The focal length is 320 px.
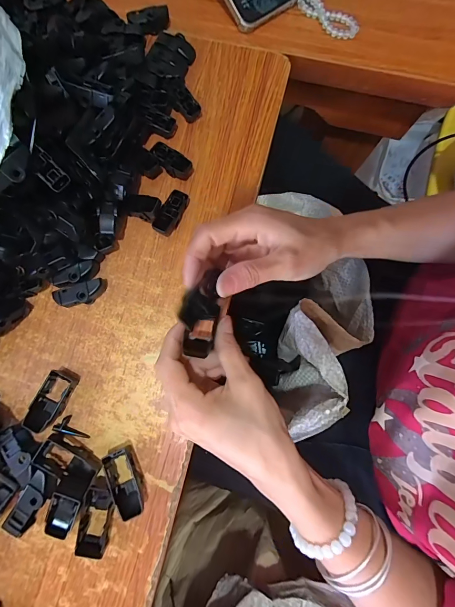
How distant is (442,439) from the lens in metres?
0.24

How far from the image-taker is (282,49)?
358 mm

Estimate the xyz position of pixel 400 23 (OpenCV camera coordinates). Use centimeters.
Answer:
(19.5, -32.2, 37.0)

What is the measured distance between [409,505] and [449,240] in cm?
22.0

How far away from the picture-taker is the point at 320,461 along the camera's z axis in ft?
1.29

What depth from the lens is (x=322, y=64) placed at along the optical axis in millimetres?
360

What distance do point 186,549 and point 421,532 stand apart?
20.68 inches

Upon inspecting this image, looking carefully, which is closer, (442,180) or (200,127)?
(200,127)

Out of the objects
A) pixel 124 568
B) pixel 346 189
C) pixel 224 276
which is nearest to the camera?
pixel 224 276

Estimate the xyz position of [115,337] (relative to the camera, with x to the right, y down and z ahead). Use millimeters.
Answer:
(-106, 31, 296)

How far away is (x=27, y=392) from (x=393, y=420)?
0.31 m

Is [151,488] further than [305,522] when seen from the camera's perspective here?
Yes

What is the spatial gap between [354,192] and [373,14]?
0.20 meters

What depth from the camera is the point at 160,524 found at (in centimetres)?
27.2

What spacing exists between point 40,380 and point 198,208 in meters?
0.22

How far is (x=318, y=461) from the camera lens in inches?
15.50

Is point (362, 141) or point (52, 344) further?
point (362, 141)

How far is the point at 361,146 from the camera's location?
506mm

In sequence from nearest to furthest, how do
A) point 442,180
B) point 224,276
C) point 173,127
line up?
1. point 224,276
2. point 173,127
3. point 442,180

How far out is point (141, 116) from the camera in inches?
12.21

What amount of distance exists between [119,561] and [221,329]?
209 millimetres

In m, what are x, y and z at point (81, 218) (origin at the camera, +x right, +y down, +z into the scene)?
(-0.128, -0.074, 0.265)

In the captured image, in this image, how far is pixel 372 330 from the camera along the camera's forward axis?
13.13 inches
